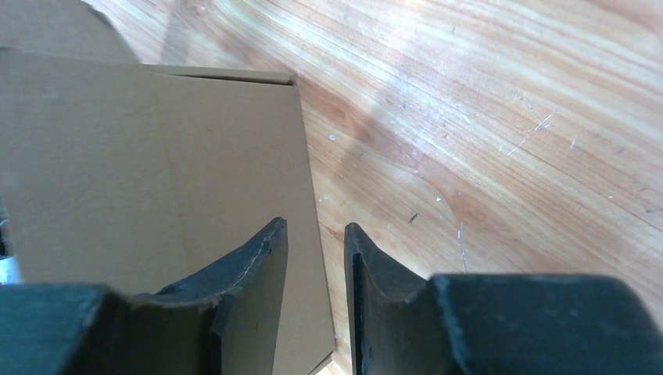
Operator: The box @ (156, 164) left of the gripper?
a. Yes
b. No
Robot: a
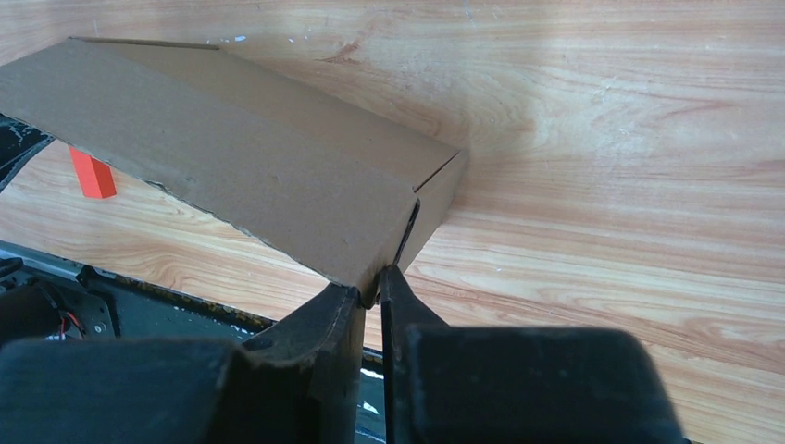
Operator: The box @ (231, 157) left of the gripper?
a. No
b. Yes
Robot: b
